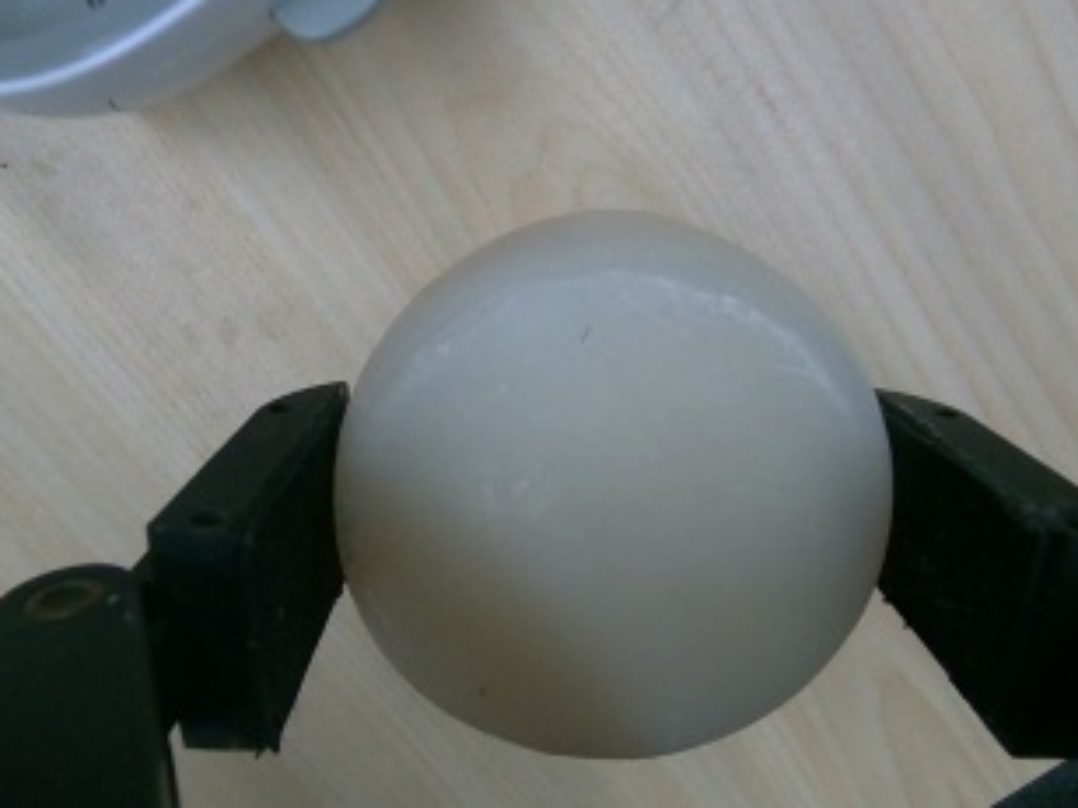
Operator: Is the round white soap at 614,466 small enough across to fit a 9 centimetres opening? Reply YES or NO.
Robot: YES.
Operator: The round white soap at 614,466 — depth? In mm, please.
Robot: 78 millimetres.
